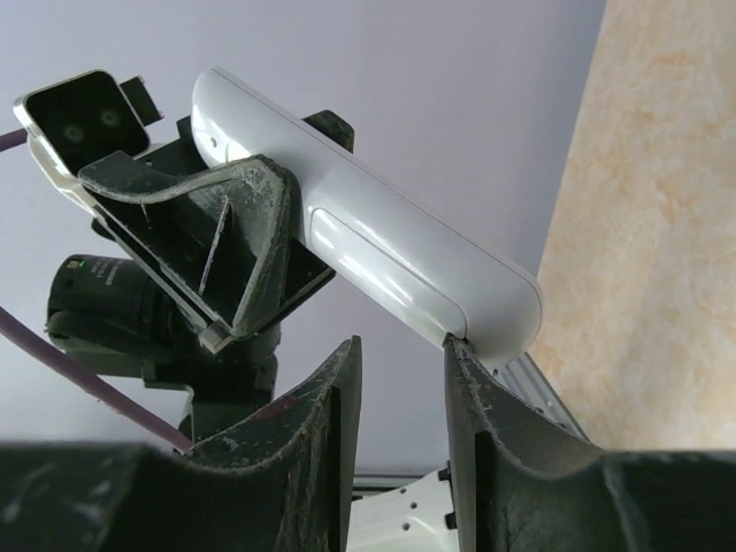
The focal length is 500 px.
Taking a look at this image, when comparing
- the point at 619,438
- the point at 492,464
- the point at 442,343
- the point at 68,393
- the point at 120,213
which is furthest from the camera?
the point at 68,393

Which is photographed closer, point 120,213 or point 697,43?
point 120,213

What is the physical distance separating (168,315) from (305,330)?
43.2cm

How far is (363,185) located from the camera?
15.0 cm

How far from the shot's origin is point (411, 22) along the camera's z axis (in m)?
0.583

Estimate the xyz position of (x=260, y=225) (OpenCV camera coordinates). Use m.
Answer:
(-0.035, -0.017, 0.170)

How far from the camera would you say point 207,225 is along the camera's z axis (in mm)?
201

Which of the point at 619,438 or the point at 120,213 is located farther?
the point at 619,438

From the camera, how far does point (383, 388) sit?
77.0 centimetres

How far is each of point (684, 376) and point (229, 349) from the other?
13.68 inches

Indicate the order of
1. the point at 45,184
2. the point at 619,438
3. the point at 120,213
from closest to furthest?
the point at 120,213 → the point at 619,438 → the point at 45,184

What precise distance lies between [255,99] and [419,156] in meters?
0.493

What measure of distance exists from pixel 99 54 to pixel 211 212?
1.663ft

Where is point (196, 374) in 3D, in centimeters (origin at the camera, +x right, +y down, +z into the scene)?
(-10.6, 6.1, 31.9)

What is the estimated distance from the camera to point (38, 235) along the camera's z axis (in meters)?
0.653

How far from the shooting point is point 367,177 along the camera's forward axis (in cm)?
15.2

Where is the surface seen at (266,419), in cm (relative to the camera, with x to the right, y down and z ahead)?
(-1.8, 2.5, 8.9)

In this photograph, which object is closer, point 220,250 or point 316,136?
point 316,136

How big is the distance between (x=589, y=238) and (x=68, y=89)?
19.27 inches

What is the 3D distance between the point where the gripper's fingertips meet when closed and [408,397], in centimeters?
65.5

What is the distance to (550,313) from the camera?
2.016 feet

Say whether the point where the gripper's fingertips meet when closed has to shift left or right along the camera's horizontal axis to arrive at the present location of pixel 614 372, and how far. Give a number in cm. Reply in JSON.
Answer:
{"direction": "right", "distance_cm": 23.4}

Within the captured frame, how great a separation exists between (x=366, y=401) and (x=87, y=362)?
1.690 ft

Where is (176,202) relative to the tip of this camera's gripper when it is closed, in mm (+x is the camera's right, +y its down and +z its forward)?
(-88, -51, 61)

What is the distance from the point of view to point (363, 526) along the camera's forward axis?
0.462m

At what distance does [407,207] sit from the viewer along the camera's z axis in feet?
0.481

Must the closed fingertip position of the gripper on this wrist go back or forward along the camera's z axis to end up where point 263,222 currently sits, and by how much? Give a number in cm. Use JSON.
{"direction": "forward", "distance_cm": 1.8}
